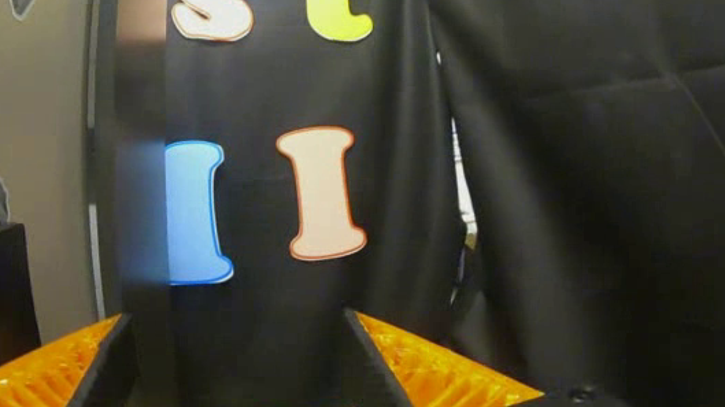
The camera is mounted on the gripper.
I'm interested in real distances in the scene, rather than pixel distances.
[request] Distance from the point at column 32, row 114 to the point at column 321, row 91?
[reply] 79.7 cm.
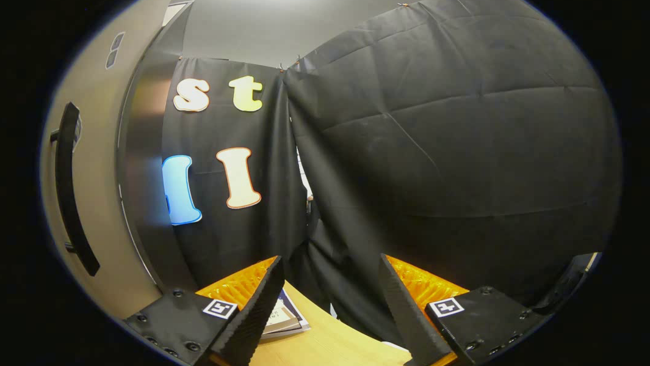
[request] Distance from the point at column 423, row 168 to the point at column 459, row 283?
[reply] 45.8 cm.
